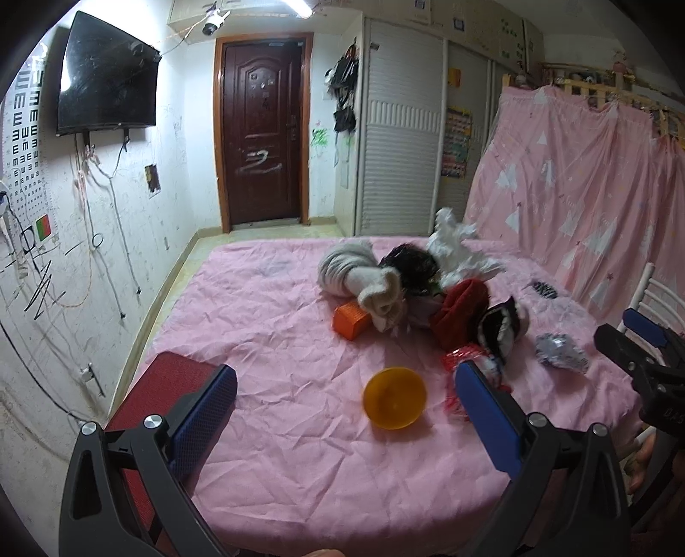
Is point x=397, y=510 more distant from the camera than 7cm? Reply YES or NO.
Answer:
YES
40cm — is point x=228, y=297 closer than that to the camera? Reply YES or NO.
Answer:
YES
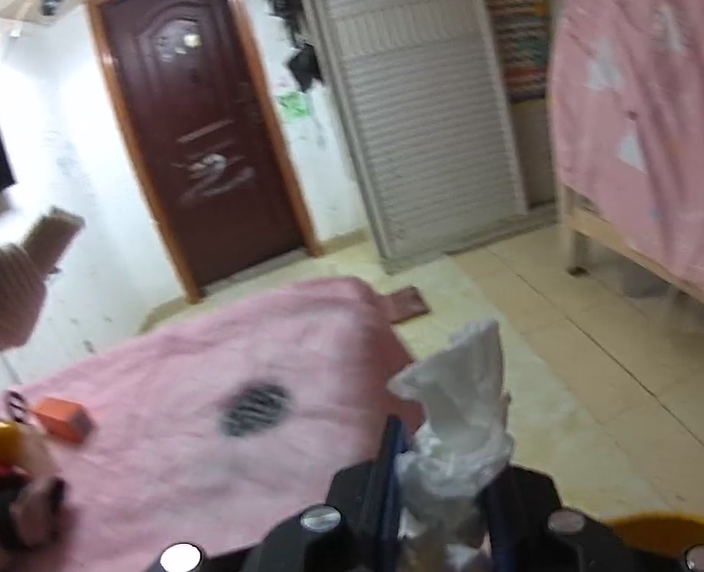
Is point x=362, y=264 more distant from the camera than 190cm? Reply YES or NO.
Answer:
YES
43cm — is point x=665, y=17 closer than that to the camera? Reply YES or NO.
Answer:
NO
